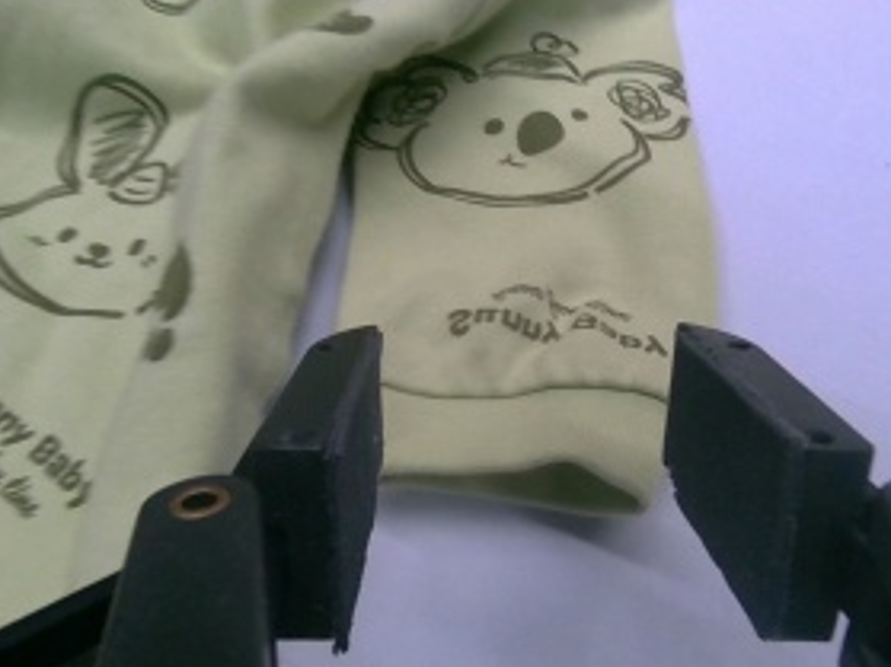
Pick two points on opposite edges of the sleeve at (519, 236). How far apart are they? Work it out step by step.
Physical size ~ 8.6 cm
Opposite edges: (352, 236), (710, 236)
Apparent size = 710 - 352 = 358 px
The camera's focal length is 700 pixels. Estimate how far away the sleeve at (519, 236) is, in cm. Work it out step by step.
Distance = focal length * physical size / apparent size = 700 * 8.6 / 358 = 16.8 cm
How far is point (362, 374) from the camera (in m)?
0.090
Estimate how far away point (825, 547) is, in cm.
7.1
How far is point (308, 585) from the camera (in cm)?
7.4
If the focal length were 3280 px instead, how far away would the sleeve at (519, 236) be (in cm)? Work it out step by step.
Distance = focal length * physical size / apparent size = 3280 * 8.6 / 358 = 78.8 cm
